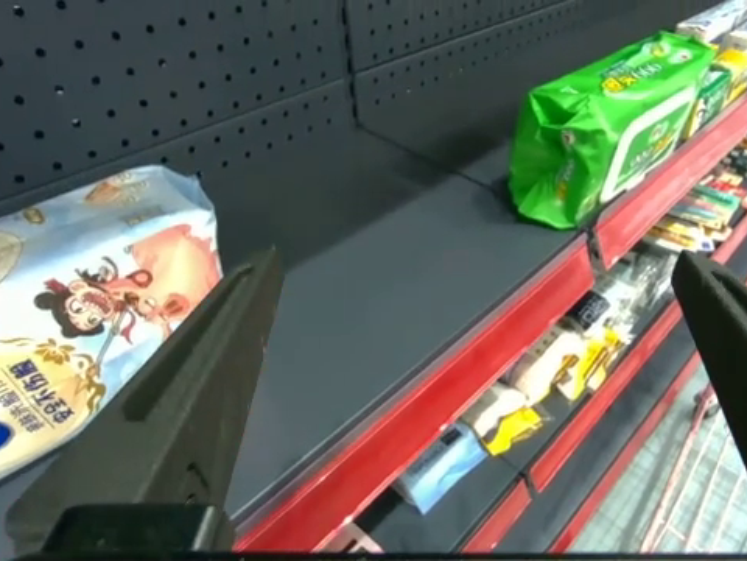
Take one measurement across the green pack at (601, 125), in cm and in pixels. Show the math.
Actual span ≈ 21.7 cm
Edge pixels: (511, 188), (712, 49)
Span in pixels = √((712 − 511)² + (188 − 49)²) = 244 px
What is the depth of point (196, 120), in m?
0.459
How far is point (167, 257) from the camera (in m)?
0.274
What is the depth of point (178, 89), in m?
0.435
